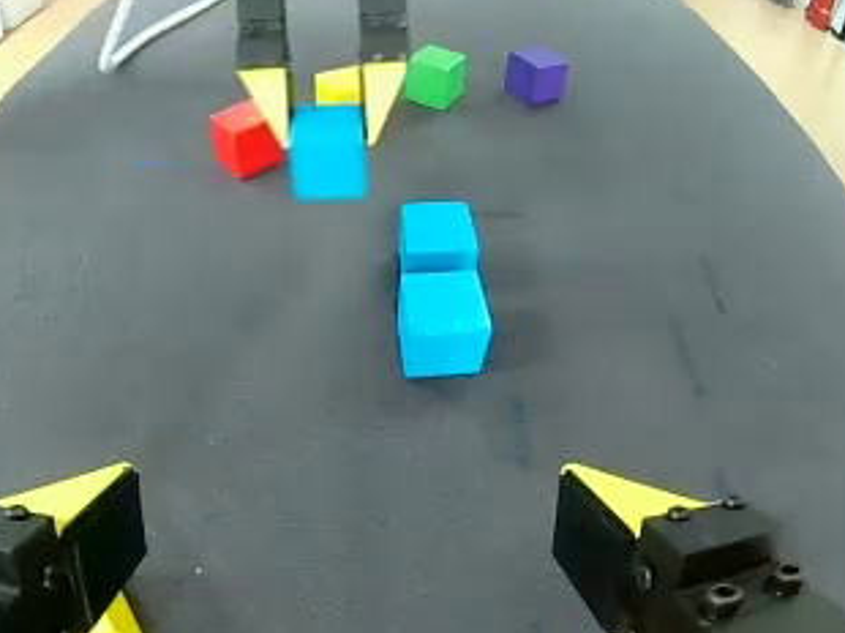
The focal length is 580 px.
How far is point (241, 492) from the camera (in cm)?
18.9
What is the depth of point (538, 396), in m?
0.217
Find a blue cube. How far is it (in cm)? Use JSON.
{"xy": [445, 317], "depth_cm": 20.8}
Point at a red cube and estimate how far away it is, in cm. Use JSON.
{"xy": [246, 143], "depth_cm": 29.9}
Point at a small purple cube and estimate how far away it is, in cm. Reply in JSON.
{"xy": [535, 75], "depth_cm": 35.6}
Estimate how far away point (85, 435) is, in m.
0.201
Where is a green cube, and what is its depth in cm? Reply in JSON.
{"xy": [440, 72], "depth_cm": 34.8}
